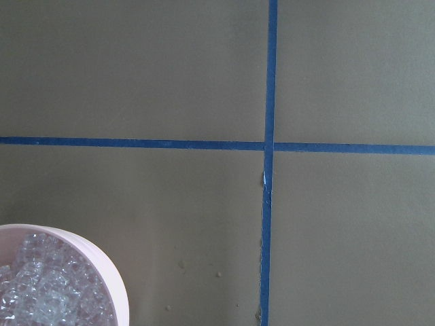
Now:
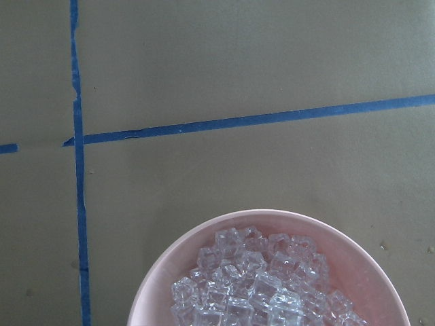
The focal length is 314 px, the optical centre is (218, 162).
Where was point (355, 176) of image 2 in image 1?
[169, 203]
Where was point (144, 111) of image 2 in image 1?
[12, 121]
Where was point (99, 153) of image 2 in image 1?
out of view
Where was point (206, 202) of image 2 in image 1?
[48, 205]
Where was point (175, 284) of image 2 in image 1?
out of view
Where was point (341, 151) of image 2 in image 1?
[162, 179]
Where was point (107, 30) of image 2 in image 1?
out of view
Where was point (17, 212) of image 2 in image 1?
out of view
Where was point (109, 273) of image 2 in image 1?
out of view
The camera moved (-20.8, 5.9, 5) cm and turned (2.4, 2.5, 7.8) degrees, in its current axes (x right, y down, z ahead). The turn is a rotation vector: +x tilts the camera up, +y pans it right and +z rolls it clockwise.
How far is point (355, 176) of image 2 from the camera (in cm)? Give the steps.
Same point in image 1: (169, 203)
Lens distortion: small
Without the rotation = (169, 203) rotated by (-2.4, -2.5, -7.8) degrees = (162, 224)
Disparity in x = 162 − 355 = -193 px
Pixels from centre = 162 − 218 = -56 px
Depth = (focal length × move right − pixels from centre × move ahead) / disparity = (314 × (-20.8) − (-56) × 5) / (-193) = (-6531.2 − (-280)) / (-193) = -6251.2 / (-193) = 32.4 cm
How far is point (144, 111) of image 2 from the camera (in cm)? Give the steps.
Same point in image 1: (12, 121)
Lens distortion: small
Without the rotation = (12, 121) rotated by (-2.4, -2.5, -7.8) degrees = (-10, 163)
Disparity in x = -10 − 144 = -154 px
Pixels from centre = -10 − 218 = -228 px
Depth = (focal length × move right − pixels from centre × move ahead) / disparity = (314 × (-20.8) − (-228) × 5) / (-154) = (-6531.2 − (-1140)) / (-154) = -5391.2 / (-154) = 35.0 cm
